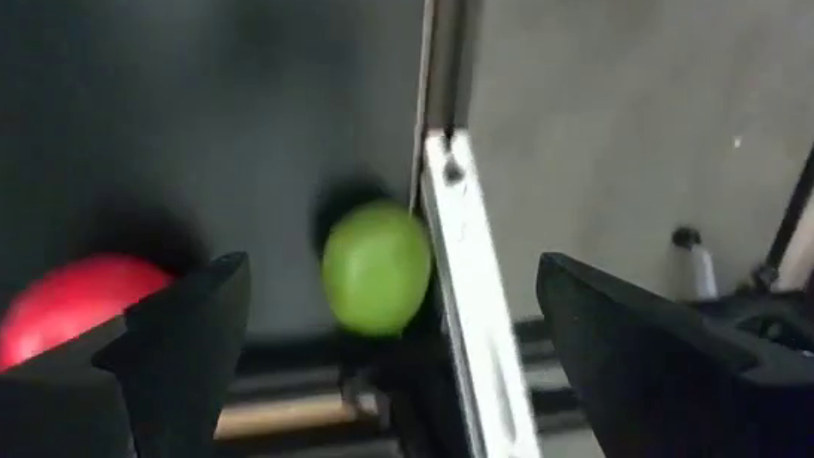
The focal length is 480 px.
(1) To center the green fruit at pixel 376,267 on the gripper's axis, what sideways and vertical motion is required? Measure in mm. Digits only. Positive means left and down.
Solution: (3, 35)
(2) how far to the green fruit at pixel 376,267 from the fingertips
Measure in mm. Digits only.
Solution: 78
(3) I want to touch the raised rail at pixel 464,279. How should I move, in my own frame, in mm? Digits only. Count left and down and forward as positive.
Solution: (-31, 38, 65)
